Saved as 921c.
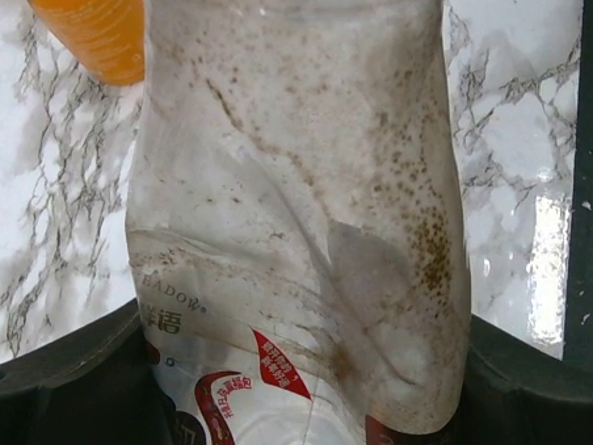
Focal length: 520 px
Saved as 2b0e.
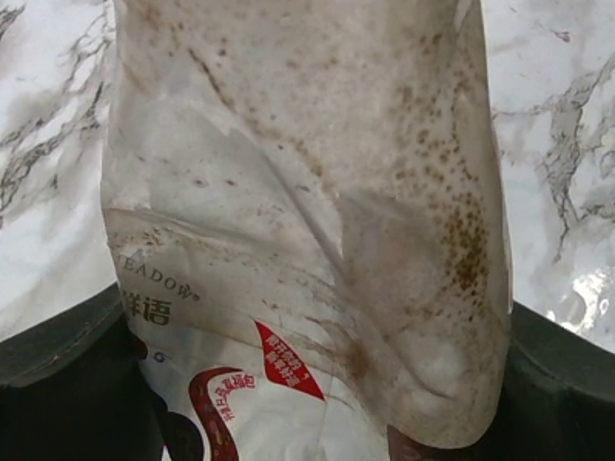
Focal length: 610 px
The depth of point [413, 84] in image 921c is 6.3 centimetres.
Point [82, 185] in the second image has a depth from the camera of 30.1 centimetres.
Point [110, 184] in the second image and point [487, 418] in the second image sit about 6.2 centimetres from each other.
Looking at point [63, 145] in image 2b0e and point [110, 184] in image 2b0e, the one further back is point [63, 145] in image 2b0e.
